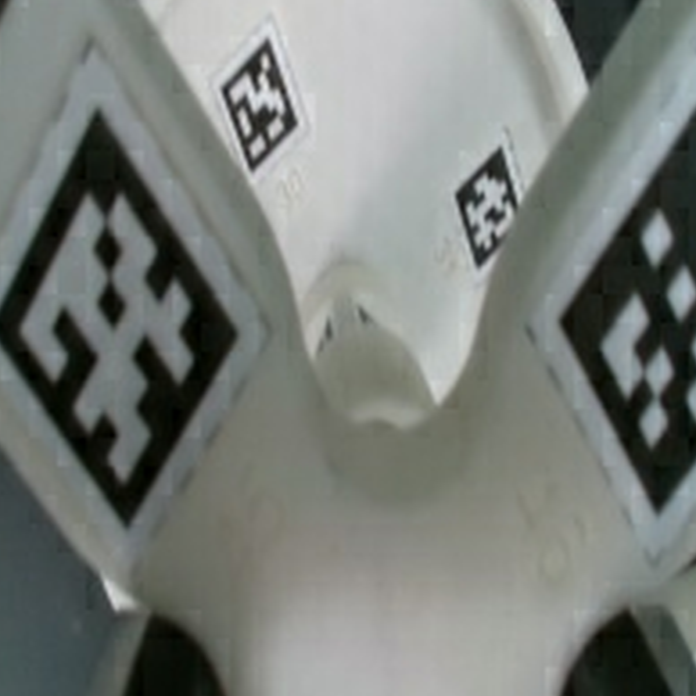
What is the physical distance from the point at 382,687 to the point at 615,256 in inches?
1.60

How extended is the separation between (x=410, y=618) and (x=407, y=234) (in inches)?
5.72

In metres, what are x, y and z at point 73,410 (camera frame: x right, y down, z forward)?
(-0.030, 0.004, 0.063)

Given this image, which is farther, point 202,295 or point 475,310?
point 475,310

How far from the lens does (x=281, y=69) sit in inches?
7.65

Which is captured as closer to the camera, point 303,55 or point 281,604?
point 281,604

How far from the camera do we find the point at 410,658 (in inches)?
2.86

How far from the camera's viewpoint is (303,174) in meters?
0.201

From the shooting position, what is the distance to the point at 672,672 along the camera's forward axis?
0.230 feet

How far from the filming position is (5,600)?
0.730 ft

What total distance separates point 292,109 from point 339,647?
14.3 centimetres

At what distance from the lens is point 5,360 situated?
61 mm

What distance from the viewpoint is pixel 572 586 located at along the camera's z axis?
0.071 metres

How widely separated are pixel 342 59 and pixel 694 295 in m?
0.150

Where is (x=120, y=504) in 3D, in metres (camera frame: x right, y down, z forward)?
(-0.026, 0.010, 0.066)

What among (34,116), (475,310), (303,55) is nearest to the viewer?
(34,116)

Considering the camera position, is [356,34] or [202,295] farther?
[356,34]

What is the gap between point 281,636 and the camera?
2.82 inches

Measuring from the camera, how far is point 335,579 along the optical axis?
71 mm

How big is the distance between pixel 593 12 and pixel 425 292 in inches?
3.24

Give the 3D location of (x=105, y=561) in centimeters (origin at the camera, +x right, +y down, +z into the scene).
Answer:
(-2.9, 1.4, 6.8)

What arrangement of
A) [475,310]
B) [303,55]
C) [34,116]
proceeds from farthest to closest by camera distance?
[475,310] → [303,55] → [34,116]

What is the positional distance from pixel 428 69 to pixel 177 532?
0.516 ft
